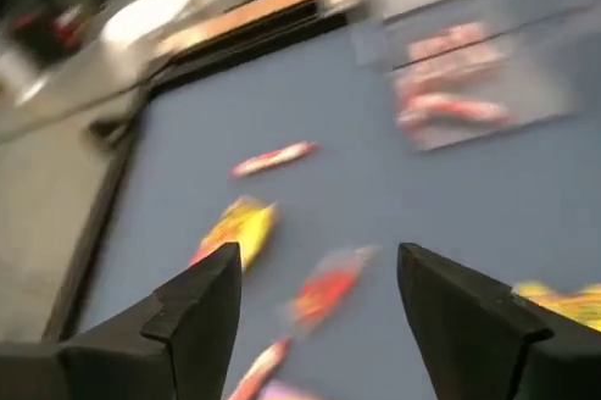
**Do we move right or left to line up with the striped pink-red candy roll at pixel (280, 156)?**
For the striped pink-red candy roll at pixel (280, 156), it's left.

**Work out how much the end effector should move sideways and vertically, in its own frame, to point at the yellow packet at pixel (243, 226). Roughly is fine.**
The sideways and vertical offset from the gripper's axis to the yellow packet at pixel (243, 226) is 5 centimetres left and 8 centimetres down.

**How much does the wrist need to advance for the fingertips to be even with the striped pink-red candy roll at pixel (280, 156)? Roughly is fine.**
It's 28 centimetres.

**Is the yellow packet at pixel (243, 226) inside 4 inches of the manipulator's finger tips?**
no

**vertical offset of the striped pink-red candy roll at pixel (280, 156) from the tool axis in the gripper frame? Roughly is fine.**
The TCP, moving up or down in the end effector's frame to center on the striped pink-red candy roll at pixel (280, 156), needs to go 4 centimetres down.

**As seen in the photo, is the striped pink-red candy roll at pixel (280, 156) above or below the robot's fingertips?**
In the photo, the striped pink-red candy roll at pixel (280, 156) is above the robot's fingertips.

